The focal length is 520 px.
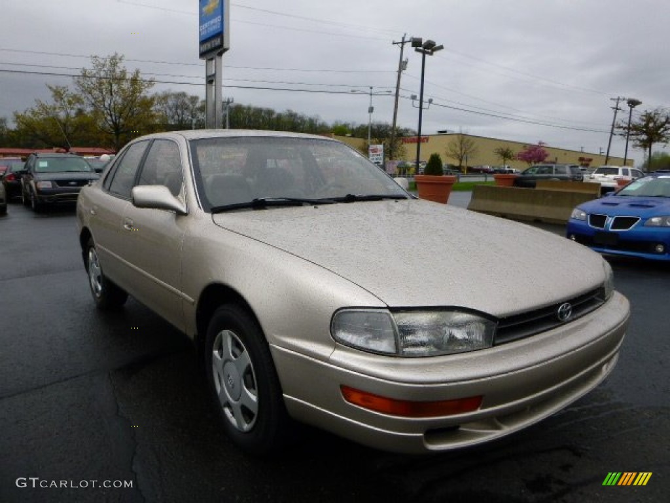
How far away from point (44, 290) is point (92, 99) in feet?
117

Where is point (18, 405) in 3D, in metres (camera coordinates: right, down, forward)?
(-1.80, 0.88, 2.94)

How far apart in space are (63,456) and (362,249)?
1716 mm

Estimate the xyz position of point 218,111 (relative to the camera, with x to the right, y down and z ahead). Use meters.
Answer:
(-3.62, -4.32, 16.02)

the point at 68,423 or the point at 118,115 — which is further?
the point at 118,115

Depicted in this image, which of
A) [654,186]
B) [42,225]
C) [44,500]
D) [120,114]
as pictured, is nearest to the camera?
[44,500]

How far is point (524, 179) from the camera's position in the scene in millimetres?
27922

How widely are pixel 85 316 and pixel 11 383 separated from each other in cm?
140

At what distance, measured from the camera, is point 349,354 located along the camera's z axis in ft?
6.18

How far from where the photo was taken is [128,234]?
11.9 ft

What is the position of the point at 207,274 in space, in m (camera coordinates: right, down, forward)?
(-0.63, 0.11, 2.55)

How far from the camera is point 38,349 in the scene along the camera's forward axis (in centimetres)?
381

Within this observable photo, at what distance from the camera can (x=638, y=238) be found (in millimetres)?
6801

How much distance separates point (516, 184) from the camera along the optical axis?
28.7 m

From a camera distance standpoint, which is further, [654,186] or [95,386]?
[654,186]

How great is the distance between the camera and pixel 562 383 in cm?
213

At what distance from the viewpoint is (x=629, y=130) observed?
141ft

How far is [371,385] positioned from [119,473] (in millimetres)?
1317

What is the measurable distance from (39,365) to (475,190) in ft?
41.0

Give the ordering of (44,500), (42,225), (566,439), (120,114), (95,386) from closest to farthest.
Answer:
(44,500), (566,439), (95,386), (42,225), (120,114)

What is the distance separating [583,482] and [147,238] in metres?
2.73

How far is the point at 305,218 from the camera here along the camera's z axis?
9.05 feet

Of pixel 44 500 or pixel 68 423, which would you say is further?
pixel 68 423
